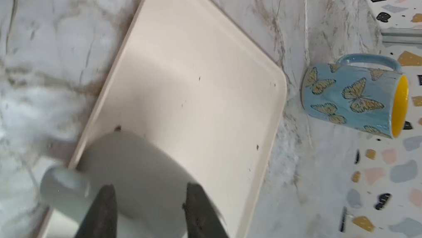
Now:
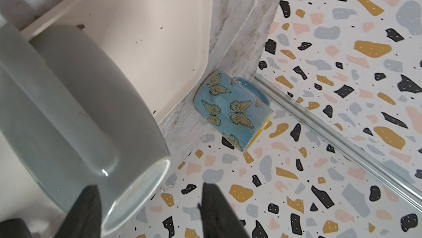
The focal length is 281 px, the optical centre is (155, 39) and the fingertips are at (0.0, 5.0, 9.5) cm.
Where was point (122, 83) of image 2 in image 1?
[160, 161]
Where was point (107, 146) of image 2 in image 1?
[140, 233]
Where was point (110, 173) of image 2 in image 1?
out of view
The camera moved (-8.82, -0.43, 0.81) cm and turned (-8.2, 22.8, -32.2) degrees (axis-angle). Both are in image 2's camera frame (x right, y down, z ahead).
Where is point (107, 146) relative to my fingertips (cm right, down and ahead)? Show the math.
Same point in image 1: (140, 233)
Lens distortion: small
Corrected for the turn = (140, 233) rotated by (8.2, -22.8, 32.2) degrees = (-75, 136)
Parallax in x = -75 − 107 = -182 px
Pixels from centre = -75 − 155 = -230 px
Depth = (focal length × move right − pixels from centre × move ahead) / parallax = (281 × (-8.82) − (-230) × 0.81) / (-182) = (-2478.42 − (-186.3)) / (-182) = -2292.12 / (-182) = 12.6 cm
Right of the camera ≈ -2.1 cm
Down from the camera ≈ 4.5 cm
Offset = (right, down, depth) − fingertips = (-2.1, 4.5, 12.6) − (0.0, 5.0, 9.5) = (-2.1, -0.5, 3.1) cm
Would the fingertips close on that exact spot? no
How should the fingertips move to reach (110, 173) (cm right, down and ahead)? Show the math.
Same point in image 1: out of view, so can't triangulate
Depth by eye ≈ 13.1 cm
Right of the camera ≈ -2.1 cm
Down from the camera ≈ 5.8 cm
Offset = (right, down, depth) − fingertips = (-2.1, 5.8, 13.1) − (0.0, 5.0, 9.5) = (-2.1, 0.8, 3.6) cm
Would the fingertips close on that exact spot? no
